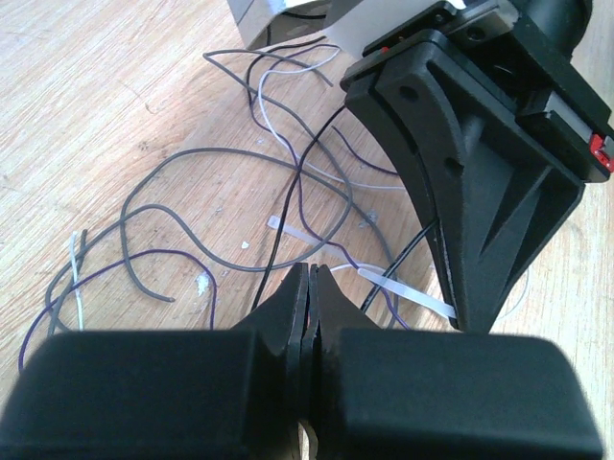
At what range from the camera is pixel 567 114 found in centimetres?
13.7

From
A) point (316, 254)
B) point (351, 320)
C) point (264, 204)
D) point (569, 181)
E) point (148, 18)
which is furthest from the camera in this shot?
point (148, 18)

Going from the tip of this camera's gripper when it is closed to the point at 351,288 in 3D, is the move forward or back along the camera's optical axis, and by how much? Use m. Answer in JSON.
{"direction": "forward", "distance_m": 0.081}

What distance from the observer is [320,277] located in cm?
12.4

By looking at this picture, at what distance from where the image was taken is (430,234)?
16.7 cm

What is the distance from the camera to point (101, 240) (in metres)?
0.250

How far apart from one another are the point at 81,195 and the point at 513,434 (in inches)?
11.95

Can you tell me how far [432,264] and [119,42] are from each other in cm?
35.7

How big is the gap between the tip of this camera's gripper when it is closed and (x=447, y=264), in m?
0.068

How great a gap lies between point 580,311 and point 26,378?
0.269 m

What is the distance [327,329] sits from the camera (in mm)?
81

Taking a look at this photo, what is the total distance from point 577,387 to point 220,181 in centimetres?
26.3

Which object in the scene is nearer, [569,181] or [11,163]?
[569,181]

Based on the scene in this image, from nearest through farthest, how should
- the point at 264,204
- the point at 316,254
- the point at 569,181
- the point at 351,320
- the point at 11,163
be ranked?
the point at 351,320
the point at 569,181
the point at 316,254
the point at 264,204
the point at 11,163

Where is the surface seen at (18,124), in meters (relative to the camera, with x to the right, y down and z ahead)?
(-0.239, -0.089, 0.308)

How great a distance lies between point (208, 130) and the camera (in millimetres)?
301

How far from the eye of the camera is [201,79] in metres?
0.334

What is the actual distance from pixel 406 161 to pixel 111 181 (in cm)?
21.9

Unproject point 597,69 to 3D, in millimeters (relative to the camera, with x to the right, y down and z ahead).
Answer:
(261, -145, 334)

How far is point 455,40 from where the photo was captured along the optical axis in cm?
12.3

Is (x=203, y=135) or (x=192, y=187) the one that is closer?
(x=192, y=187)

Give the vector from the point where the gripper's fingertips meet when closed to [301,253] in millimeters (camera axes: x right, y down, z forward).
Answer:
(3, -3, 94)

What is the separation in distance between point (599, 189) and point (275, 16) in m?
0.268

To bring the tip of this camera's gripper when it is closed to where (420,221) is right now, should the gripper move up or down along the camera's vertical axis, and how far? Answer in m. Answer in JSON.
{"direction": "up", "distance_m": 0.022}

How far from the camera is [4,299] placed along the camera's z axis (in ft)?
0.752

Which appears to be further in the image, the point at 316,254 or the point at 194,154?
the point at 194,154

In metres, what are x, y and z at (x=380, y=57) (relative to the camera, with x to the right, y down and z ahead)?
(0.028, -0.068, 0.145)
